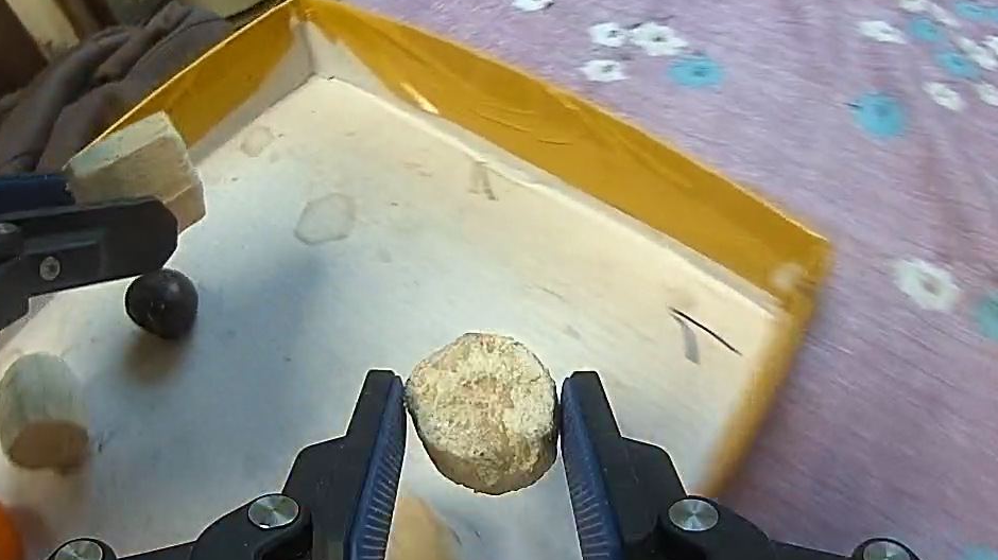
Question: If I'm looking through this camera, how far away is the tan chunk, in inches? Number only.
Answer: 4.5

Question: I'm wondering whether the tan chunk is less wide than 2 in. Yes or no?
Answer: yes

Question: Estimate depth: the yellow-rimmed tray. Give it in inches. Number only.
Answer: 8.1

